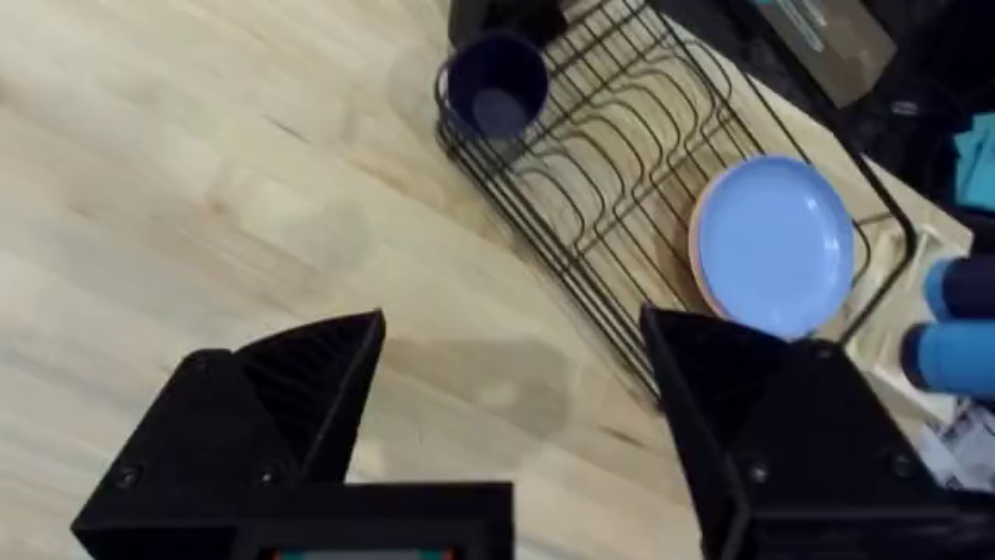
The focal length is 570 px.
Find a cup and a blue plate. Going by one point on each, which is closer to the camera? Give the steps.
Cup: pixel (496, 86), depth ≈ 50.7 cm
Blue plate: pixel (773, 241), depth ≈ 56.4 cm
Comparison: 50.7 < 56.4
Closer to the camera: cup
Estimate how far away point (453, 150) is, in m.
0.52
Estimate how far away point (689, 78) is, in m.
0.60
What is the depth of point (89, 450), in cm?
40.6
